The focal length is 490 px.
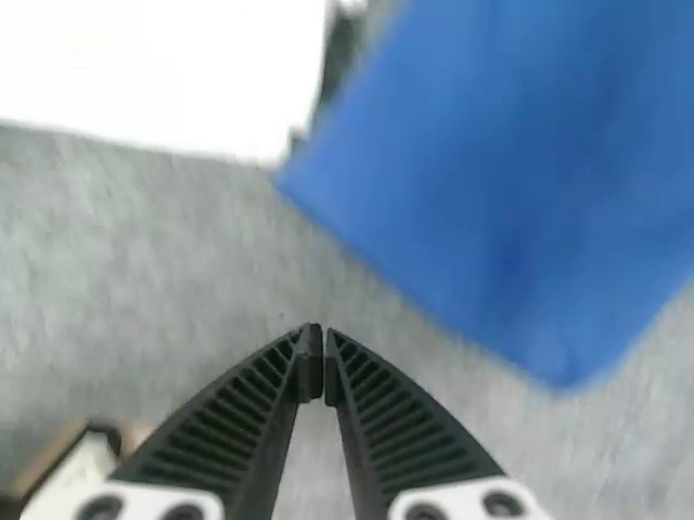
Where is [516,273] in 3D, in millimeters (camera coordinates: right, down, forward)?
(61, 5, 189)

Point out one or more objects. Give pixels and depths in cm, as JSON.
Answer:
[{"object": "blue shirt", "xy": [510, 184], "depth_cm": 18.5}, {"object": "white shirt", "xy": [164, 65], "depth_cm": 20.2}]

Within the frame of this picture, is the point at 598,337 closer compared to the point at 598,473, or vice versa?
the point at 598,337

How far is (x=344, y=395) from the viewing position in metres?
0.11

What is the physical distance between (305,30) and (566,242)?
0.14 meters

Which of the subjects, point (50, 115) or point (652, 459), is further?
point (652, 459)

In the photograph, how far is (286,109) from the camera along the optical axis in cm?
21.1

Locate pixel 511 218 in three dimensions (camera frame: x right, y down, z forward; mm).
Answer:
(58, -16, 186)

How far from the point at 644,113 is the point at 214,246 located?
7.15 inches

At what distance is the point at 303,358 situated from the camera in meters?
0.12

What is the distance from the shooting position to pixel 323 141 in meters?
0.18

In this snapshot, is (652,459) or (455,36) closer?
(455,36)

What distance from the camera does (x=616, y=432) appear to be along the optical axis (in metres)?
0.28

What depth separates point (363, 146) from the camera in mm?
182

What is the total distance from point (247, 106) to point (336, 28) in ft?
0.16

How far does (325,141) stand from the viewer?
0.592 ft

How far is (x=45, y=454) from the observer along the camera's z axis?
0.25 m

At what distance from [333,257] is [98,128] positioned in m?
0.12
